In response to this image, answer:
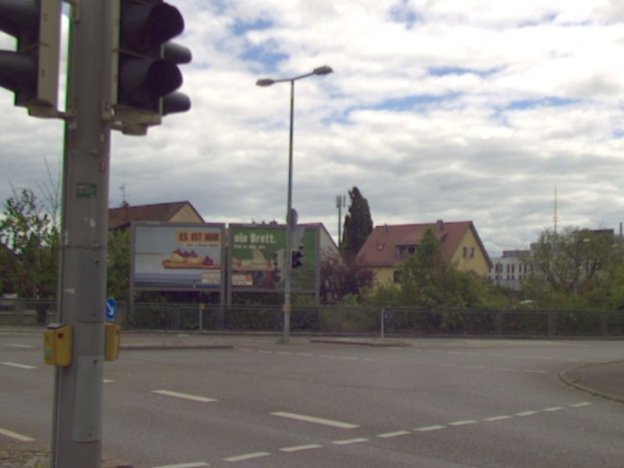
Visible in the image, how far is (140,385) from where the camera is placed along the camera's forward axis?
12.1 metres

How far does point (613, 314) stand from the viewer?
3626cm

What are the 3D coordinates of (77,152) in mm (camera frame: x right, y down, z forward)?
(-1194, -399, 4274)

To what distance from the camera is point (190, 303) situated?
34.3m

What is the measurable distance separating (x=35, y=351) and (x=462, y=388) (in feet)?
35.3

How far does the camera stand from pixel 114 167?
14.5 feet

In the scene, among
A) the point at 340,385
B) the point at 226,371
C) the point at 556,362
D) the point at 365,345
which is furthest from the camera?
the point at 365,345

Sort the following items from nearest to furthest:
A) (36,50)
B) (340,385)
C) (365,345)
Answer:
(36,50) → (340,385) → (365,345)

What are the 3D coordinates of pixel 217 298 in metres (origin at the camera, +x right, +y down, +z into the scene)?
(-4.09, 2.73, 35.85)

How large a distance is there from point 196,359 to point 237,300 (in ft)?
59.1

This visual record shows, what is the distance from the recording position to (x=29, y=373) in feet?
44.9

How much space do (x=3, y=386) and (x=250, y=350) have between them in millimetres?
8745

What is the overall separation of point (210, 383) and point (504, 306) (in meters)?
25.0

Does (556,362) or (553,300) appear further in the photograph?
(553,300)

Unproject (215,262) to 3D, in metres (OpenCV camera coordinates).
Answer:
(-4.07, 1.19, 34.94)

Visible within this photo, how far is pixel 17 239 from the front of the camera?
1471 inches

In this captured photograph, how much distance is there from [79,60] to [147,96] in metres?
0.43

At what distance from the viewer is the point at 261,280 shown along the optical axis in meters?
35.1

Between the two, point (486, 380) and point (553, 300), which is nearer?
point (486, 380)

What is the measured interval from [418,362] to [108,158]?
543 inches

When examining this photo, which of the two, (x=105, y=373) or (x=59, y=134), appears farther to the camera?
(x=105, y=373)

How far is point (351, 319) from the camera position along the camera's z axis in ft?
116

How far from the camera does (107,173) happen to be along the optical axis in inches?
169
